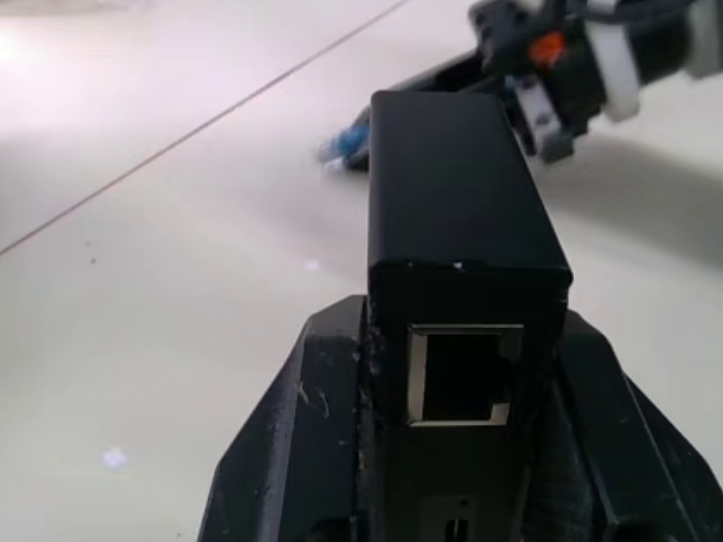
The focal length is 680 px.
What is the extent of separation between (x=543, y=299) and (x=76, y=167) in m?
0.27

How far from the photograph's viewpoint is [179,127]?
318mm

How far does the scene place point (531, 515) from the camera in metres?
0.08

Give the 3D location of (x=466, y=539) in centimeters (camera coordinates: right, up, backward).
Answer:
(1.3, -3.3, -8.4)

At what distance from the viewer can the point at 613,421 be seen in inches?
2.62

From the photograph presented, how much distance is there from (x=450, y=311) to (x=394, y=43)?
0.35m

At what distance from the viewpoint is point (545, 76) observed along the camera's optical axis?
0.805 ft

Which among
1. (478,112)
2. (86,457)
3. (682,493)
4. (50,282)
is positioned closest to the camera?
(682,493)

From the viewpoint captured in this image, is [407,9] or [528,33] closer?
[528,33]

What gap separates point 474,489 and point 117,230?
0.21 metres

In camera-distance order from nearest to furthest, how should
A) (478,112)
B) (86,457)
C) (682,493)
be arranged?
(682,493)
(478,112)
(86,457)

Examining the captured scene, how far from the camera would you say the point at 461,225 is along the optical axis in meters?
0.07

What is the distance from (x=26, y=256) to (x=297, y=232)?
98 mm

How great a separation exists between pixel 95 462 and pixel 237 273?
0.270 feet

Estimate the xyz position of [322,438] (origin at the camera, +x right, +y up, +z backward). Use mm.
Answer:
(-4, -16, -64)

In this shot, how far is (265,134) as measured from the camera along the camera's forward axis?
31.4 centimetres

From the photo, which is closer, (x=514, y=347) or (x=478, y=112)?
(x=514, y=347)

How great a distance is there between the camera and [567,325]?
0.08m

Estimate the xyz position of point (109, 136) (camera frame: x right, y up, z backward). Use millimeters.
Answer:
(-116, 62, -312)

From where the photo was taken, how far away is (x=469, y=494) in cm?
8.0

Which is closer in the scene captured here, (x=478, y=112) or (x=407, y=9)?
(x=478, y=112)

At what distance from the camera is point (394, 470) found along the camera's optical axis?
78 millimetres

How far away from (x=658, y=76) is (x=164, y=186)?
0.20 meters
